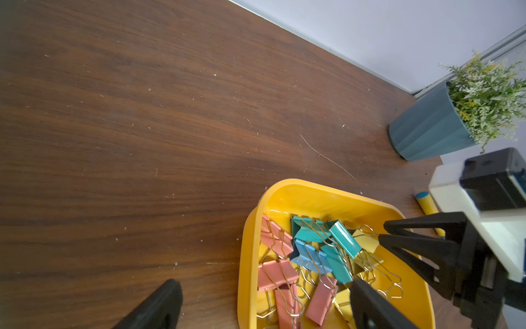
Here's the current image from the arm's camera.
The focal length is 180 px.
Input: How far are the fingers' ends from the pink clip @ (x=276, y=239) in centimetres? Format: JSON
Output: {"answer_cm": 12.6}
